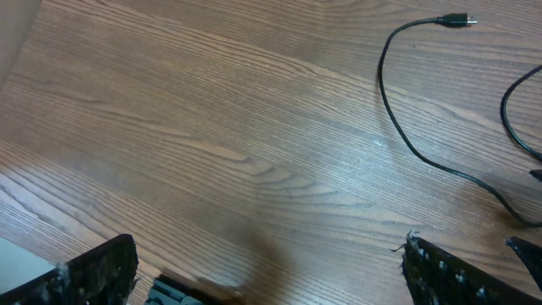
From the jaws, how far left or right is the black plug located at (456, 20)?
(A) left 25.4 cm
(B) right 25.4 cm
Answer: B
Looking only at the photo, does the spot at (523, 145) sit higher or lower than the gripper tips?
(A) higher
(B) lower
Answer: A
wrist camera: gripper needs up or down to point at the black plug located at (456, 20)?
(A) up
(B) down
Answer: A
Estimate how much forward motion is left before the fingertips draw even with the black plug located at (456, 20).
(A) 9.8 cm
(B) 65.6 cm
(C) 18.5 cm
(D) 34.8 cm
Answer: D
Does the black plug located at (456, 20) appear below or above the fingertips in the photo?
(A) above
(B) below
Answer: A
